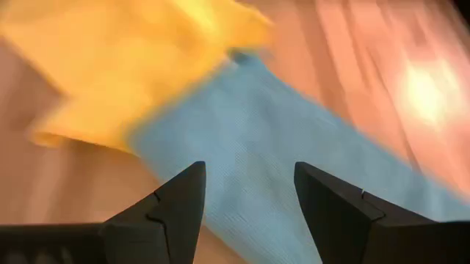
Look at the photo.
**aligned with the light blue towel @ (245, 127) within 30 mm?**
yes

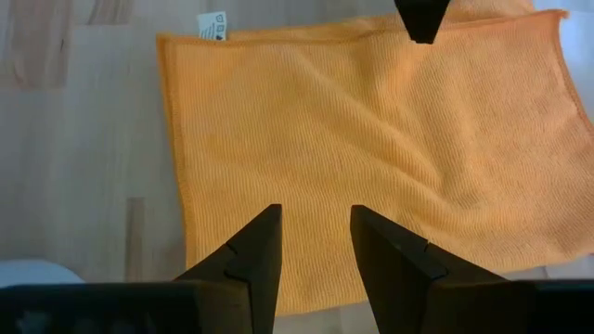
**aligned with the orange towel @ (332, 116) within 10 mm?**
no

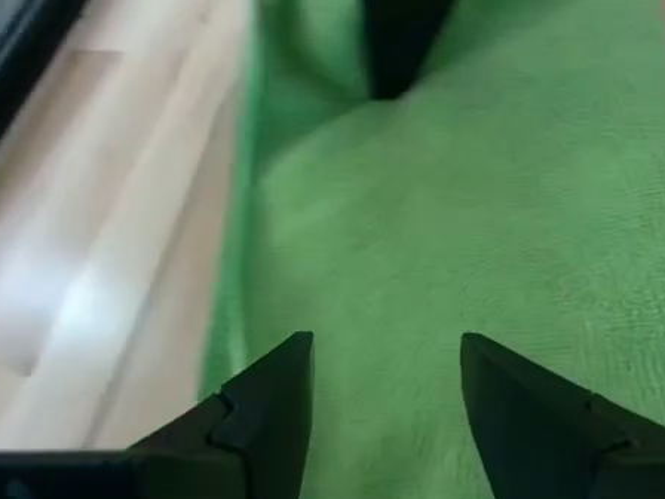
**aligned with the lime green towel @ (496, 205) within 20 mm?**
no

